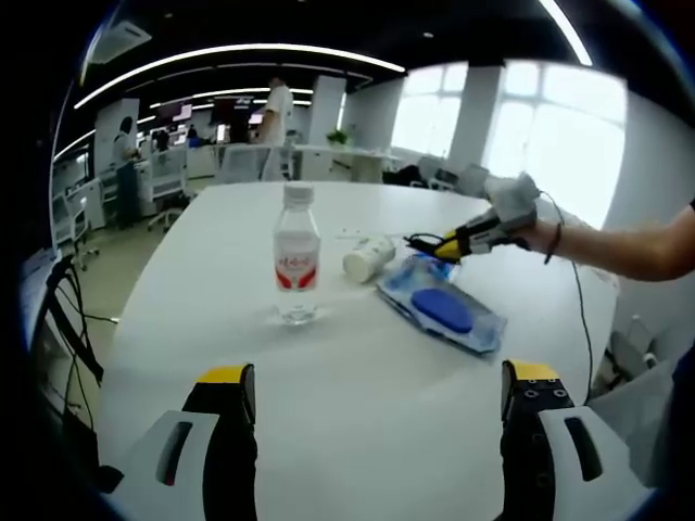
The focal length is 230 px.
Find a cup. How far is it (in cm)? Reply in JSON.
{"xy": [367, 258], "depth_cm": 37.1}
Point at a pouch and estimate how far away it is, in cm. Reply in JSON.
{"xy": [440, 309], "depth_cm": 34.6}
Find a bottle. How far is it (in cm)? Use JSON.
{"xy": [295, 261], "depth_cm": 23.3}
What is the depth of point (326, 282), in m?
0.38
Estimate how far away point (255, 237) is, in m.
0.47
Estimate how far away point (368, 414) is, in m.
0.20
